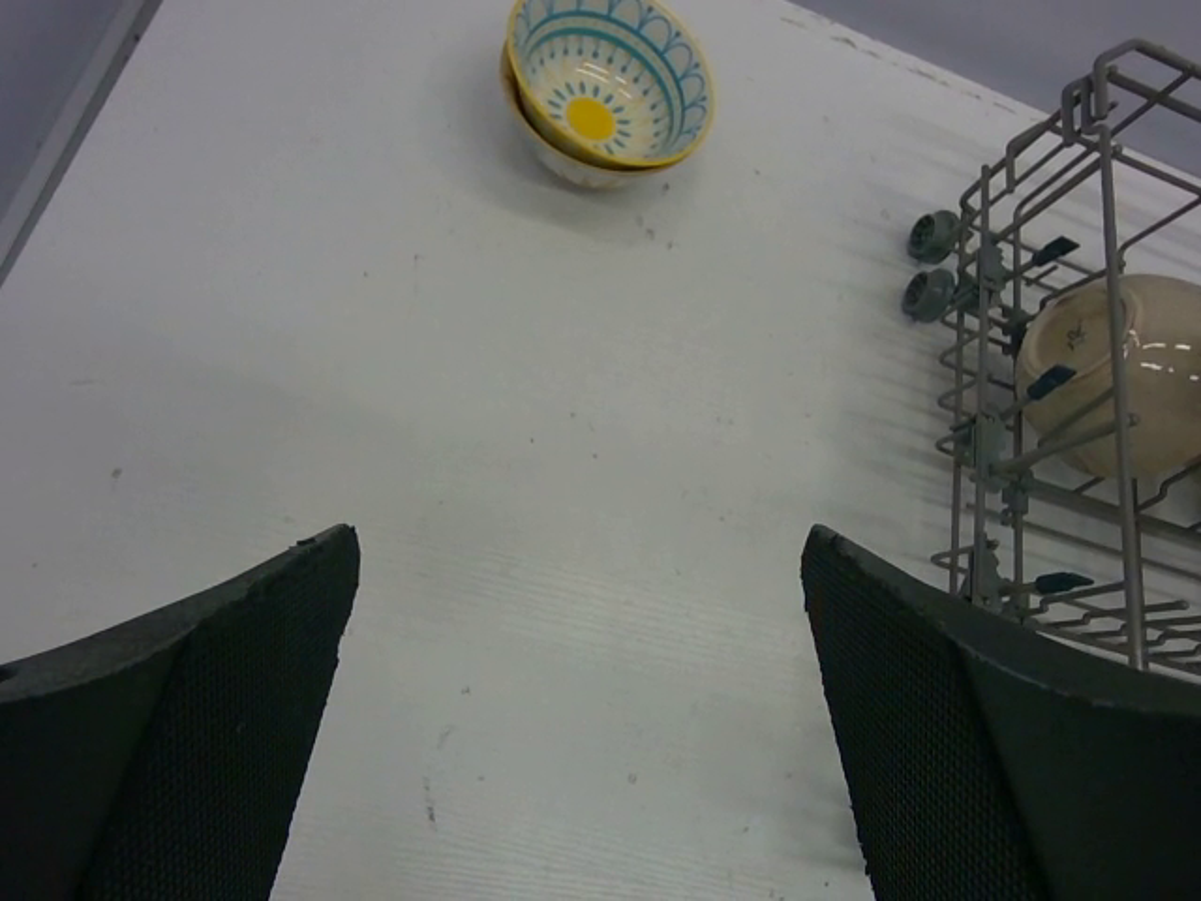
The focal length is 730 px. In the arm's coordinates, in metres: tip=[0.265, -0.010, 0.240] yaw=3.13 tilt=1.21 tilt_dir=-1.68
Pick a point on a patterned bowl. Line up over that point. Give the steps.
Patterned bowl: at (573, 169)
Where the gripper would land: (471, 663)
Error right in the picture ~ 0.034 m
Error up in the picture ~ 0.261 m
Picture right, in the arm's axes = (cos(yaw), sin(yaw)) = (cos(3.13), sin(3.13)) = (-1.000, 0.012)
Picture up, in the arm's axes = (-sin(yaw), cos(yaw)) = (-0.012, -1.000)
Move = error right * picture right + error up * picture up = 0.034 * (-1.000, 0.012) + 0.261 * (-0.012, -1.000) = (-0.037, -0.261) m
Target = tip + move = (0.265, -0.010) + (-0.037, -0.261) = (0.228, -0.271) m
Distance to move = sqrt((-0.037)**2 + (-0.261)**2) = 0.264 m
Lined up before moving (within 0.02 m)? 0.264 >= 0.02, so no
